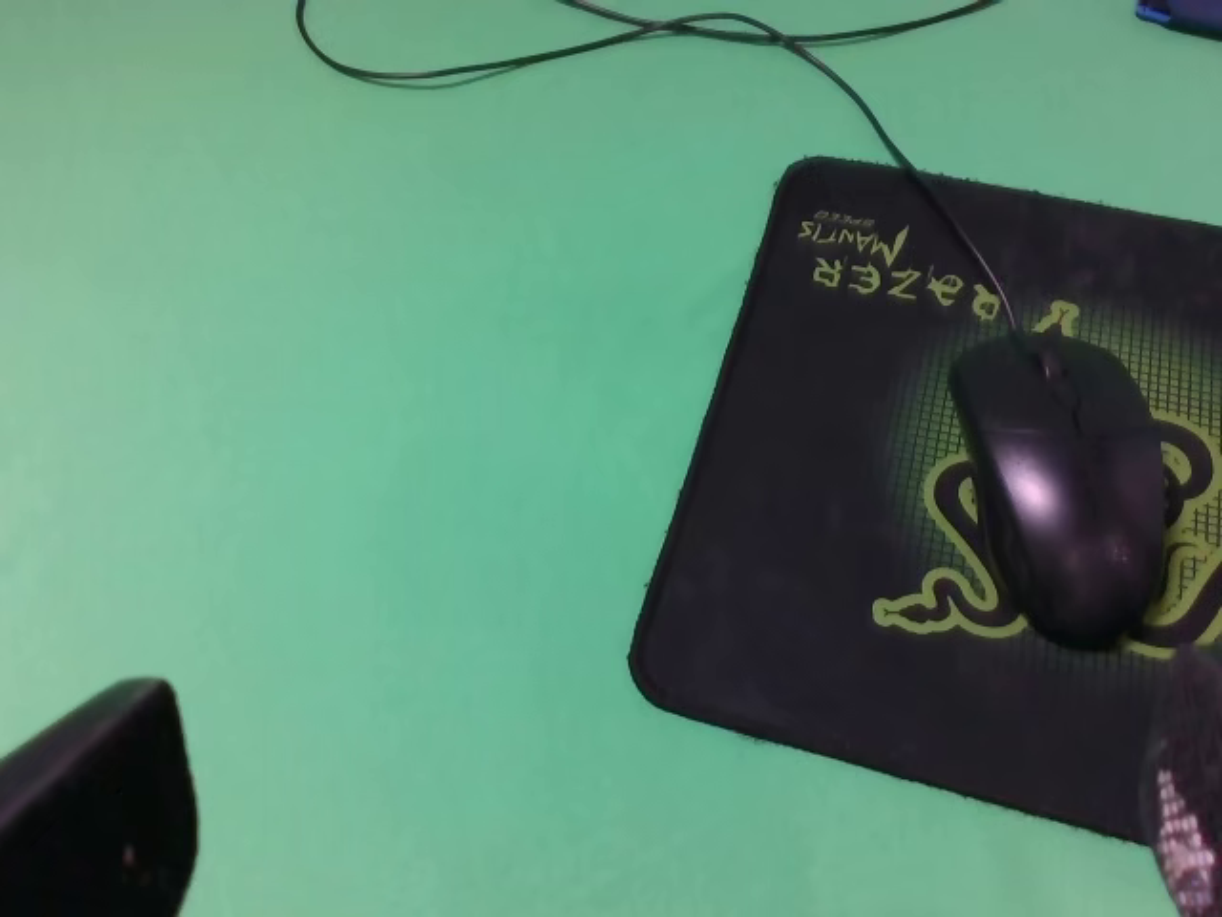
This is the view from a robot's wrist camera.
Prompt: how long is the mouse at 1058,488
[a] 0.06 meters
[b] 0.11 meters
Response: [b]

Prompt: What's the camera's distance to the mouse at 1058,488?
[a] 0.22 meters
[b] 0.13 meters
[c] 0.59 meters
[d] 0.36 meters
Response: [d]

